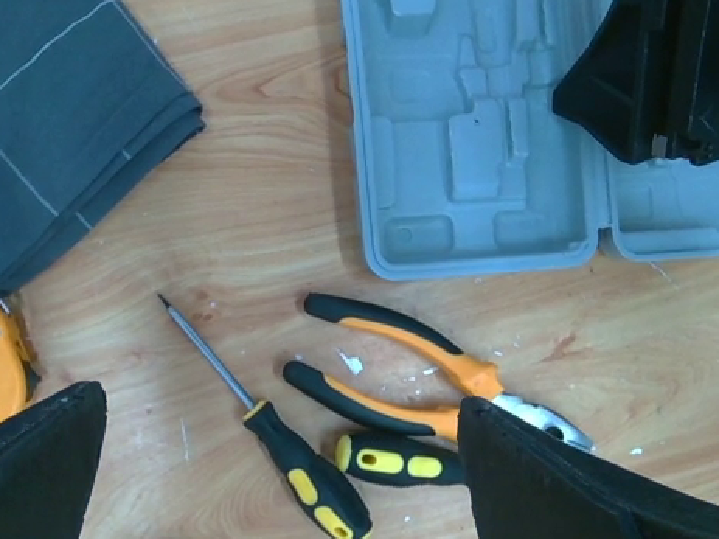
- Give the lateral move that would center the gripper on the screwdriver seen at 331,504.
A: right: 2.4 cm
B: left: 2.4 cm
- A
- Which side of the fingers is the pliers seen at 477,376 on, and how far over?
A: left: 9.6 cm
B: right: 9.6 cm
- B
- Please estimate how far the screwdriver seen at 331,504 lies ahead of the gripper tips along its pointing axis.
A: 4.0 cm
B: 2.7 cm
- A
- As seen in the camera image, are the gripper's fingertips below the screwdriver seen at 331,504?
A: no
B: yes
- A
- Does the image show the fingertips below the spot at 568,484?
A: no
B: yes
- A
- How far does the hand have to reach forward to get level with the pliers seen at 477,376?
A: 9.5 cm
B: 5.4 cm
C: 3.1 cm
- A
